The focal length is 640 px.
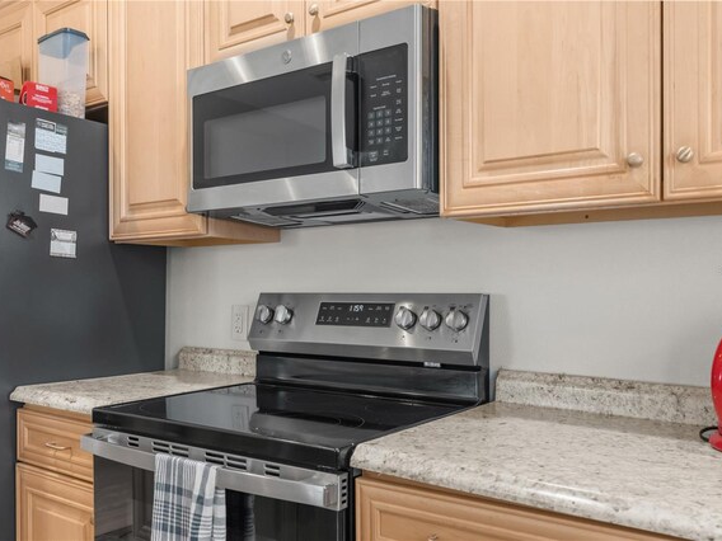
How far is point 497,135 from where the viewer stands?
1335 mm

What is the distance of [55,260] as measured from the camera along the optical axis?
6.43ft

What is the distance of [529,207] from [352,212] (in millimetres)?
571

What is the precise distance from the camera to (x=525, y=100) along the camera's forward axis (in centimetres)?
130

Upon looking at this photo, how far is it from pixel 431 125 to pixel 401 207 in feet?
0.82

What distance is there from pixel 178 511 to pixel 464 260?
3.04ft

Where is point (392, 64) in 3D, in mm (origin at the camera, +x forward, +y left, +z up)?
(1440, -70, 467)

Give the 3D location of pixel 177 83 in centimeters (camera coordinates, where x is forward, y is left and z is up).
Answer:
(190, 55, 56)

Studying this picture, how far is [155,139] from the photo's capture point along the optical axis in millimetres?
1961

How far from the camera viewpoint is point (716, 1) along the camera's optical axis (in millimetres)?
1102

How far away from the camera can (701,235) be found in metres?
1.38

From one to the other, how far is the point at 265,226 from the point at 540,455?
1227 mm

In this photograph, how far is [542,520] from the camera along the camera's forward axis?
0.98 meters

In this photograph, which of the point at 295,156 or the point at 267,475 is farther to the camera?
the point at 295,156

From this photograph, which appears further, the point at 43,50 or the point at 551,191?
the point at 43,50

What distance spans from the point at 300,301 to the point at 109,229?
71 centimetres

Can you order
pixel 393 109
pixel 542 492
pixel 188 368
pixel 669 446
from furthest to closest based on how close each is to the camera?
pixel 188 368
pixel 393 109
pixel 669 446
pixel 542 492

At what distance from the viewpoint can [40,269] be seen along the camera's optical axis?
6.29 feet

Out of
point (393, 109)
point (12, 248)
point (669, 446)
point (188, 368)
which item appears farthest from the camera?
point (188, 368)

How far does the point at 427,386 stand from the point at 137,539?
0.80m

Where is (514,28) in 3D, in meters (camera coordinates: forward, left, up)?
(1.32, -0.32, 0.50)

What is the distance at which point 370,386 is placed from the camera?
1.74 m

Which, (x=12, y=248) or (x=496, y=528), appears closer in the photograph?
(x=496, y=528)
